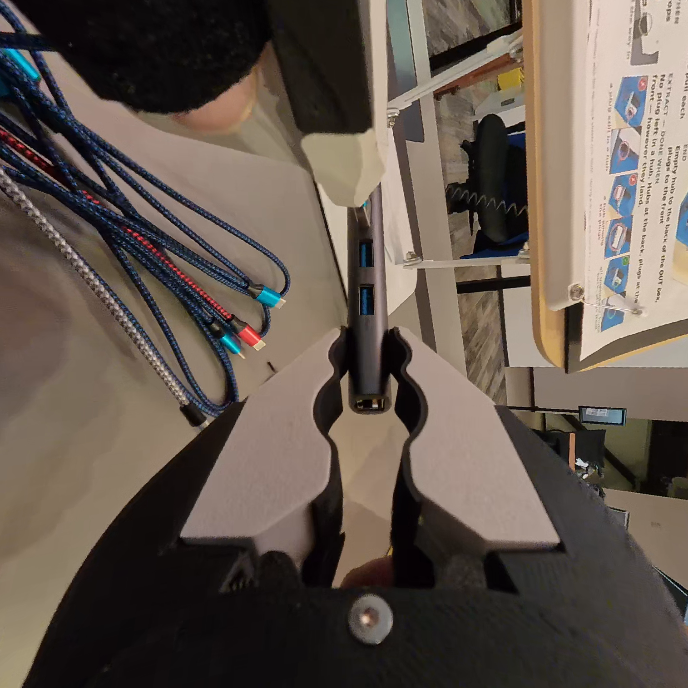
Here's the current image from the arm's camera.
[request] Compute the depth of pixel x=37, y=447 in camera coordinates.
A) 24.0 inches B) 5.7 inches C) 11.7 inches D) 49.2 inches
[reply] B) 5.7 inches
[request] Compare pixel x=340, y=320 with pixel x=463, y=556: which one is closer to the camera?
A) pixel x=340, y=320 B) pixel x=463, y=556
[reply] B) pixel x=463, y=556
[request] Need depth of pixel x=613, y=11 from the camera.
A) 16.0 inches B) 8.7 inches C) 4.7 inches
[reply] B) 8.7 inches
